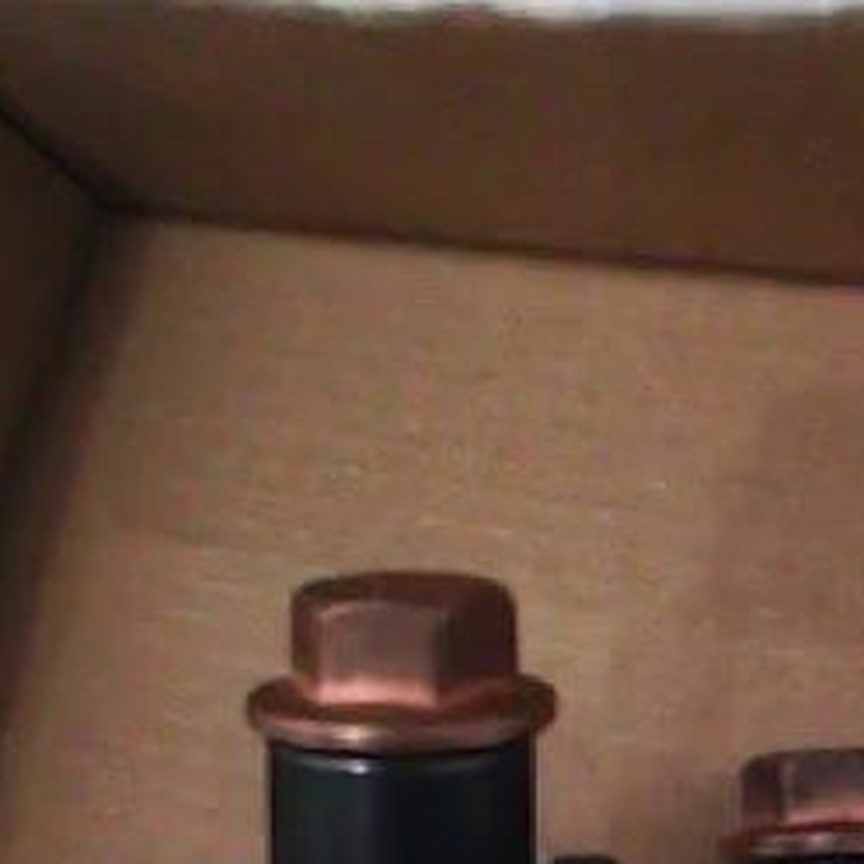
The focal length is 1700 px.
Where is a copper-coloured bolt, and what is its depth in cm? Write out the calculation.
Location: (405, 656)
Opposite edges: (402, 573), (402, 750)
Span in pixels = 750 − 573 = 177 px
True span ≈ 1.2 cm
Depth = focal length × true span ÷ span in pixels = 1700 × 1.2 ÷ 177 = 11.5 cm
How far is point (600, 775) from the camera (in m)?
0.175
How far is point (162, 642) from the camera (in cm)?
19.1
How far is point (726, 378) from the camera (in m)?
0.184
